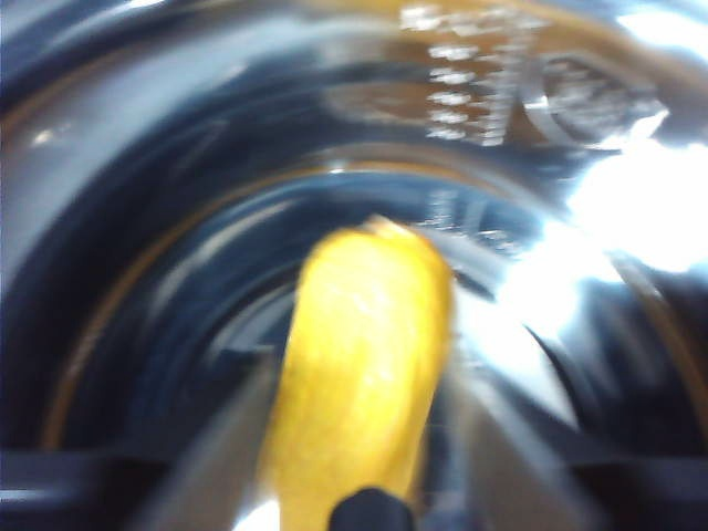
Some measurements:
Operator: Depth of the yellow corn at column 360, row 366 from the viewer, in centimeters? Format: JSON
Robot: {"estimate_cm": 12.0}
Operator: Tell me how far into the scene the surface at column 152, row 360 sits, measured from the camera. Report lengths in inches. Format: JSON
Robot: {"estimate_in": 6.4}
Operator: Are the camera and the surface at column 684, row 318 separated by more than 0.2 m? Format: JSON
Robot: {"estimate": false}
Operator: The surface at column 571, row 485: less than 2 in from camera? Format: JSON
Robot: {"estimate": false}
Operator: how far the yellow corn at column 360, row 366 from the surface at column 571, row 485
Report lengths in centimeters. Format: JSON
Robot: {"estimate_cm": 5.4}
